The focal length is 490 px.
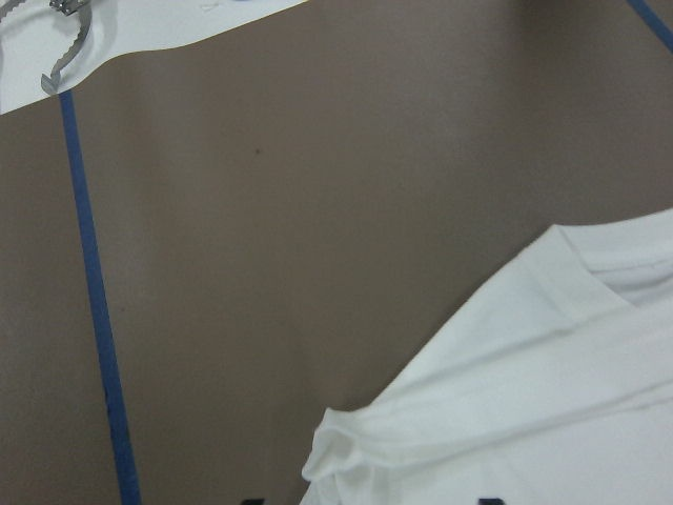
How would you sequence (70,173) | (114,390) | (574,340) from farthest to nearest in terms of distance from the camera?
1. (70,173)
2. (114,390)
3. (574,340)

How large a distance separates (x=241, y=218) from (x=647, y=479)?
0.253 metres

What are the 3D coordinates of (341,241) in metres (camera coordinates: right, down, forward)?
(0.002, -0.008, 0.293)

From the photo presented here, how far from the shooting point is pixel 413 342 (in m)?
0.264

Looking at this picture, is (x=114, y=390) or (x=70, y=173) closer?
(x=114, y=390)

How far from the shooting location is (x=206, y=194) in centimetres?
31.8

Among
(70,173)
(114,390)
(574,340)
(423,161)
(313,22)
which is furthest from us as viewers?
(313,22)

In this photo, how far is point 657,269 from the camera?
0.859 feet

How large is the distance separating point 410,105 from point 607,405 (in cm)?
21.0

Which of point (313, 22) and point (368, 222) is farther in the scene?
point (313, 22)

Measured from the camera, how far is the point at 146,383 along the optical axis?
10.76 inches

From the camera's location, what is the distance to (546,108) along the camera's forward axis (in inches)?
12.24

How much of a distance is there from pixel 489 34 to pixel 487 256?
0.550 ft

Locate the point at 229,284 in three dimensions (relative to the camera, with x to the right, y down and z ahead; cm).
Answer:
(-6.4, 1.7, 29.1)

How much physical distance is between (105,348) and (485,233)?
0.231 metres

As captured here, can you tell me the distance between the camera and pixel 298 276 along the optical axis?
288 millimetres

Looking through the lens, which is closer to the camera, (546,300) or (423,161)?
(546,300)

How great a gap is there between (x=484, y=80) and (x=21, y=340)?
0.334 metres

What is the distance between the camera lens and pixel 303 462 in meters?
0.247

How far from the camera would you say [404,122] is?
321mm

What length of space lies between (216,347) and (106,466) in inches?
3.24

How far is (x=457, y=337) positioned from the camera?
26.1 cm

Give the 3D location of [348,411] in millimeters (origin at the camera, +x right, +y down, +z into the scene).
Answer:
(6, 81, 254)
